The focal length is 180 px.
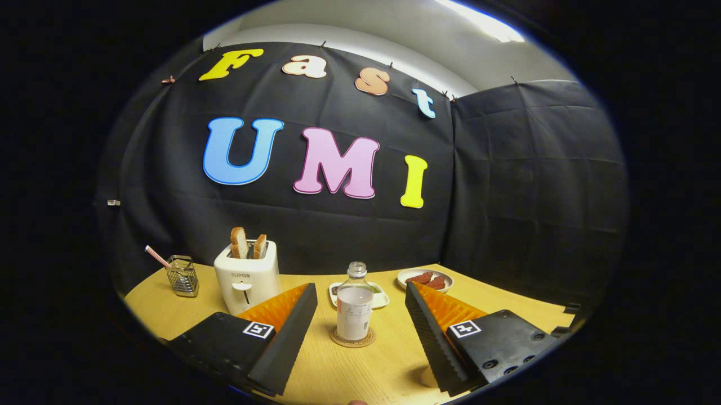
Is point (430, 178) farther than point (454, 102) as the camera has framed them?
No

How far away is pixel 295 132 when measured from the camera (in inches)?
24.74

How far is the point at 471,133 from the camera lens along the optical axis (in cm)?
107.2

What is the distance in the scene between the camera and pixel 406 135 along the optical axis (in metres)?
0.906

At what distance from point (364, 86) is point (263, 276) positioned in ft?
3.388

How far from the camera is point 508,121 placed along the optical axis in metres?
0.809

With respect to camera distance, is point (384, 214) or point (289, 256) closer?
point (289, 256)

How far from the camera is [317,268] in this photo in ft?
2.261

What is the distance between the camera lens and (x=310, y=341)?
0.247 meters

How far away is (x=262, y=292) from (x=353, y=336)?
184mm

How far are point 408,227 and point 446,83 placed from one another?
5.296ft

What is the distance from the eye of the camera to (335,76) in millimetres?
690

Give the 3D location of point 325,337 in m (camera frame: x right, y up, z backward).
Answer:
(-0.079, -0.283, -0.267)

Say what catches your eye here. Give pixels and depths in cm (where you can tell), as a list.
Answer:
- clear capless plastic bottle (354, 306)
- round cork coaster (354, 344): 25.0 cm

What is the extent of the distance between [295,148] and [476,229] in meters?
1.108

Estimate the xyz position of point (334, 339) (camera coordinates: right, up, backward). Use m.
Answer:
(-0.060, -0.281, -0.261)

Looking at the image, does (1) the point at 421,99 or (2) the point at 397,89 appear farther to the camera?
(1) the point at 421,99

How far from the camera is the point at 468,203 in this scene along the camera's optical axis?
1.072 metres
